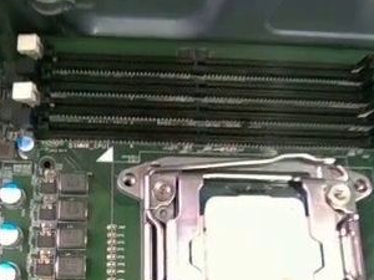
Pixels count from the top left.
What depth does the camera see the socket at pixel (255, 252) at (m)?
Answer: Approx. 0.186m.
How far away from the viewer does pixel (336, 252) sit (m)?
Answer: Approx. 0.194m.
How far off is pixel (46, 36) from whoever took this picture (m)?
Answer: Approx. 0.204m.
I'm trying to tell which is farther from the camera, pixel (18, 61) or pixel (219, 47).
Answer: Pixel (219, 47).
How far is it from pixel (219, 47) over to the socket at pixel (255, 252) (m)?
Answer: Approx. 0.087m.
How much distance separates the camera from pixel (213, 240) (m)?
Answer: Approx. 0.185m.
